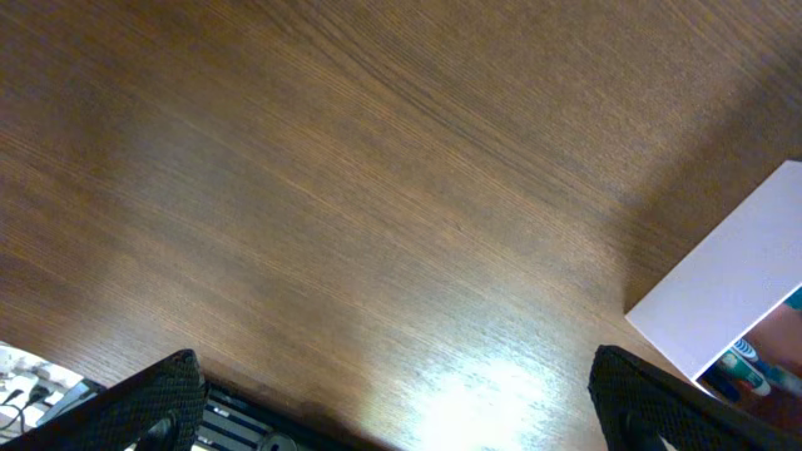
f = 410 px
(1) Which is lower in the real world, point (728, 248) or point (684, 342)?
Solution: Point (728, 248).
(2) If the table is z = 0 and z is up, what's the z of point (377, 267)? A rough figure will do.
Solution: Around 0.00 m.
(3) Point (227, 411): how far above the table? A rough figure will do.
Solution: Around 0.02 m.
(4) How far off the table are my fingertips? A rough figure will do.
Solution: Around 0.26 m.
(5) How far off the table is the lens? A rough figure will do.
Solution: Around 0.34 m.
